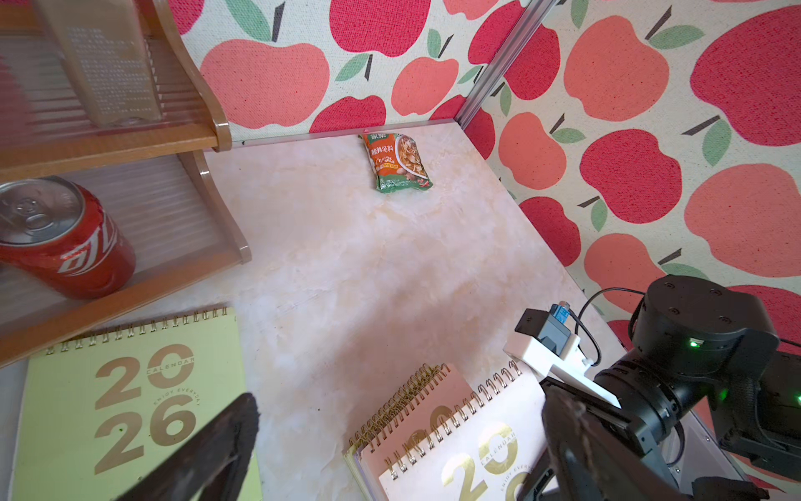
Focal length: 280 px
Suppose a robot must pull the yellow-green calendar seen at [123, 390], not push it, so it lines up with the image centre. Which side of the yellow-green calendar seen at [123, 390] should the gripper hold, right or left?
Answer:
Right
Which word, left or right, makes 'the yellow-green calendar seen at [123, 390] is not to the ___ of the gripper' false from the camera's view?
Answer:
Left
